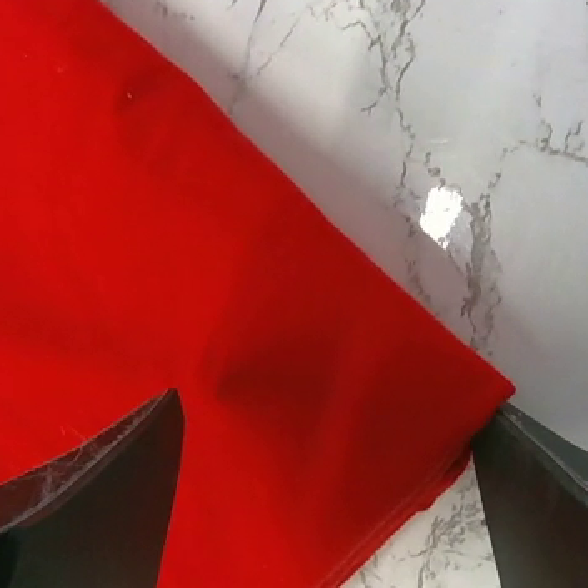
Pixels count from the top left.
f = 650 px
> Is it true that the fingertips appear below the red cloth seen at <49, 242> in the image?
yes
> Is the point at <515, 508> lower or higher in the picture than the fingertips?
lower
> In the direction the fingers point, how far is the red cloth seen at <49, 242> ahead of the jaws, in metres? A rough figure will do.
0.06
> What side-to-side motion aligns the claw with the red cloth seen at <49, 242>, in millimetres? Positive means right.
-78
